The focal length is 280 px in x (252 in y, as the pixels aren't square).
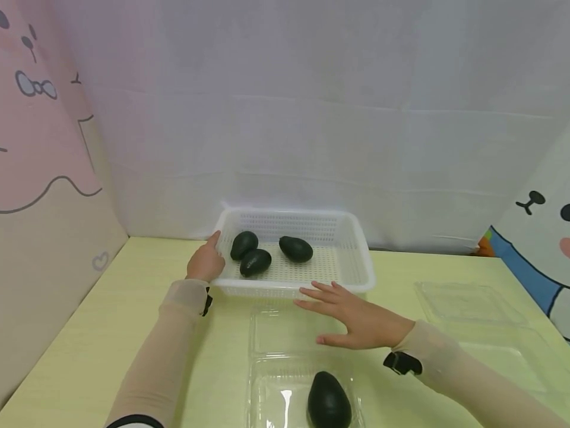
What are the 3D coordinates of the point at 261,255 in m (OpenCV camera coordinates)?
(-0.055, 0.108, 0.662)

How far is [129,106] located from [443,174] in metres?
0.714

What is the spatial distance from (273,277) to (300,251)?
97 mm

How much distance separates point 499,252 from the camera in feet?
2.466

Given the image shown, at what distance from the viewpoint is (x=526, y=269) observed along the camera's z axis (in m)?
0.677

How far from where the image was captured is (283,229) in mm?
742

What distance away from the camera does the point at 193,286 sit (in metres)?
0.475

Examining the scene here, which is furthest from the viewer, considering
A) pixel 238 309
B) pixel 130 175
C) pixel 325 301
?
pixel 130 175

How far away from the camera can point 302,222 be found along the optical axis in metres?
0.737

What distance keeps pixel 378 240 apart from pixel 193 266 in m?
0.485

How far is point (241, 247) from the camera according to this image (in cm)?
69.0

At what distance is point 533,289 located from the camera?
66.2cm

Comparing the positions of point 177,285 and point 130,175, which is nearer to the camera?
point 177,285

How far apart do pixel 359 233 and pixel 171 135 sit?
0.491 meters

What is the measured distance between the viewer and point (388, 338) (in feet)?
1.293

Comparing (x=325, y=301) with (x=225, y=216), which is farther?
(x=225, y=216)

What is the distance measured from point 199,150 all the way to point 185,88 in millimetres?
143

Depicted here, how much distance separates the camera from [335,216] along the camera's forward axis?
0.725 m

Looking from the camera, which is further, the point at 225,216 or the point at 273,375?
the point at 225,216

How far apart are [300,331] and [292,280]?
13.3 cm

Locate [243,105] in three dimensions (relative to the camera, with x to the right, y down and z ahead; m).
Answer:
(-0.086, -0.248, 0.583)

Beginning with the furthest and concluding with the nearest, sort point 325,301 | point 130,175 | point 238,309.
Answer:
point 130,175 > point 238,309 > point 325,301

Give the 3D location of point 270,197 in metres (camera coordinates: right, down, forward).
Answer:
(-0.036, -0.046, 0.701)
